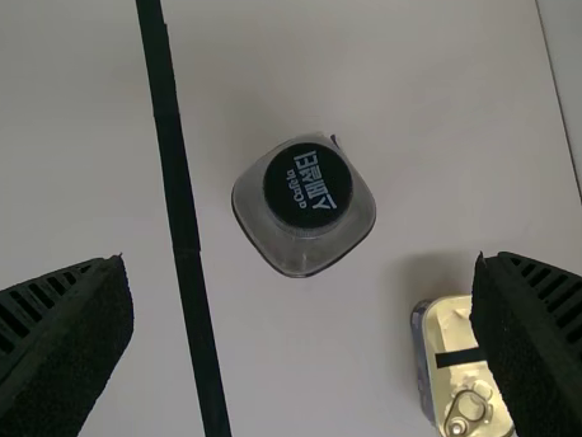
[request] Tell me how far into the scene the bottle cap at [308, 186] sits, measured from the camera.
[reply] 21.4 centimeters
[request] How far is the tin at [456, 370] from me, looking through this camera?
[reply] 31.9 centimeters
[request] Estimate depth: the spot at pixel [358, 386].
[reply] 36.0 centimeters
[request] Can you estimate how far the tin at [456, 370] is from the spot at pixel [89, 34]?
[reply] 36.3 centimeters
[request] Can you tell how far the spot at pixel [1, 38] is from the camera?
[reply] 39.6 centimeters
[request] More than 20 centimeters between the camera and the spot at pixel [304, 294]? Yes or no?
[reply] yes
